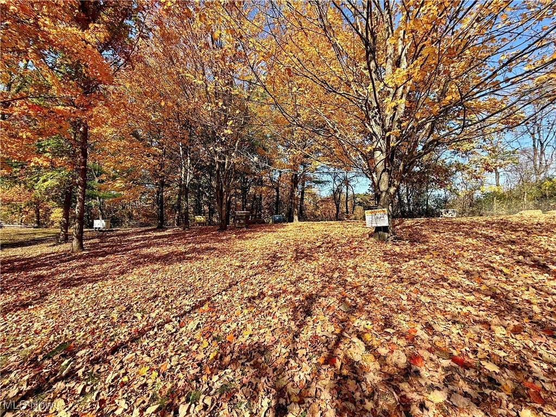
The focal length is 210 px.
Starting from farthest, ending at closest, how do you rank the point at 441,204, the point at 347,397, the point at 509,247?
the point at 441,204 → the point at 509,247 → the point at 347,397

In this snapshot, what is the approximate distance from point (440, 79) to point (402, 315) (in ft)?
18.0

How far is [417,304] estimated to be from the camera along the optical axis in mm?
3232

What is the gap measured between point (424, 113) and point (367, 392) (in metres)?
6.38

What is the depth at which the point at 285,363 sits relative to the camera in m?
2.66

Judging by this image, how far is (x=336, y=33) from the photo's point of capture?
16.9ft

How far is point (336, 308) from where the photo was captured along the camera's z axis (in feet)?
11.3

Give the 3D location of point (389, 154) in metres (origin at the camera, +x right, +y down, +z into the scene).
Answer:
(2.77, -1.35, 5.29)

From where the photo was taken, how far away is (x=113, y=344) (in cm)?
332

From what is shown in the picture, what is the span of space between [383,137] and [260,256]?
4692 mm

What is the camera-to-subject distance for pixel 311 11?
16.3ft

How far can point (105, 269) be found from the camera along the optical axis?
681cm

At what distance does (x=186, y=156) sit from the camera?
13.9m

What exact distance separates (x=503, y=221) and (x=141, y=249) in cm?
1379

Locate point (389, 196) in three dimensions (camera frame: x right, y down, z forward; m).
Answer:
(2.95, -0.31, 5.59)

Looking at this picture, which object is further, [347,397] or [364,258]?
[364,258]

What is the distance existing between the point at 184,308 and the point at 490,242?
6.84 metres

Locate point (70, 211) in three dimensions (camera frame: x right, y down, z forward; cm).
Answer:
(-2078, 30, 2127)

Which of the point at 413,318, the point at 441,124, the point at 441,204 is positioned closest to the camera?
the point at 413,318

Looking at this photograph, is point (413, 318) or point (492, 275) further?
point (492, 275)

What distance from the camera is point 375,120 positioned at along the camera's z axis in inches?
219

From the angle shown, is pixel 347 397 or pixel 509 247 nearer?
pixel 347 397

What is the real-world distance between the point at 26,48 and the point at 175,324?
8.58m
